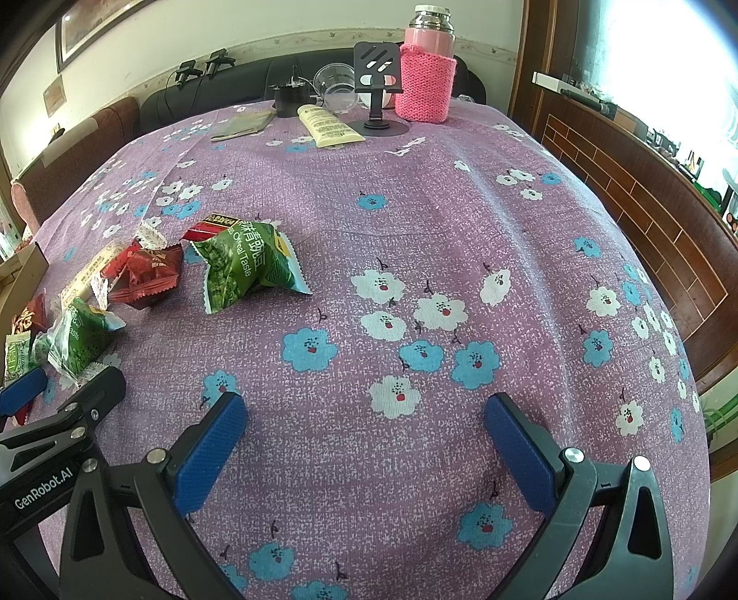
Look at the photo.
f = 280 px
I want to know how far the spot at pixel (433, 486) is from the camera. 8.9 centimetres.
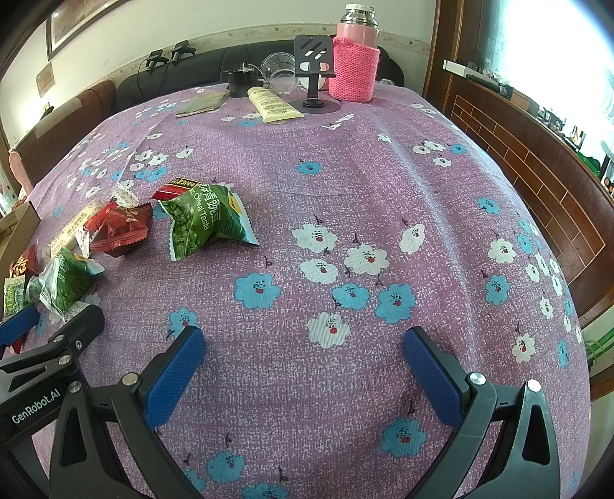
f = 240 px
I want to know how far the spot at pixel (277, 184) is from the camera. 17.8 centimetres.
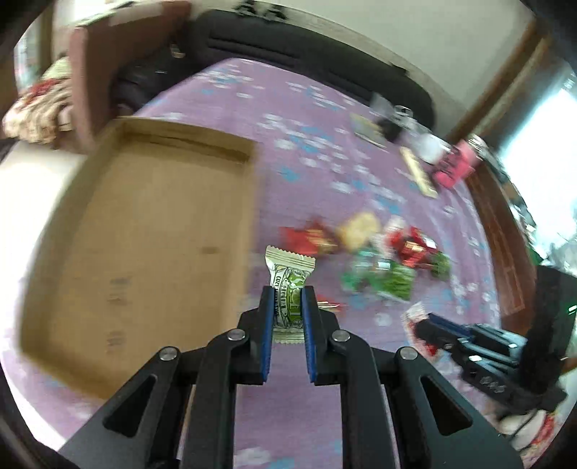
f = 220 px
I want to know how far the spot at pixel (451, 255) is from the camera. 35.4 centimetres.
